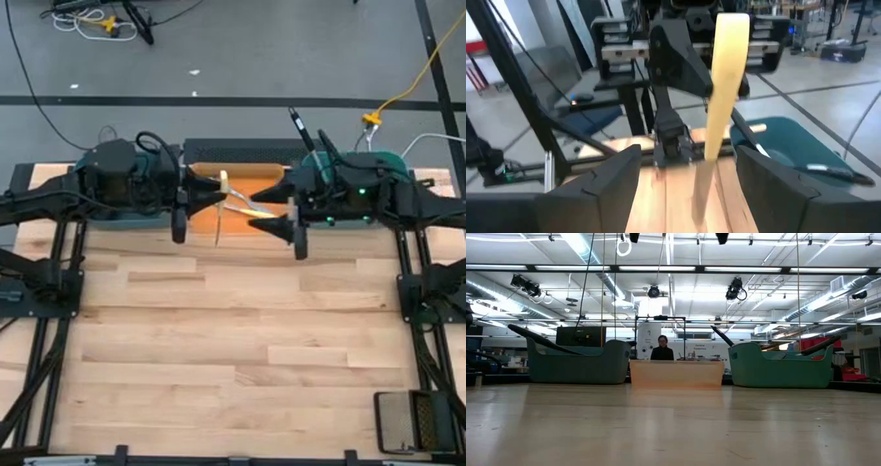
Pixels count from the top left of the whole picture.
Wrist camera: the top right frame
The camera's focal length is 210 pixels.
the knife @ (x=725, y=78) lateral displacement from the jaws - Right: 2.2 cm.
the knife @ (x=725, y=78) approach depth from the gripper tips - 3.2 cm.
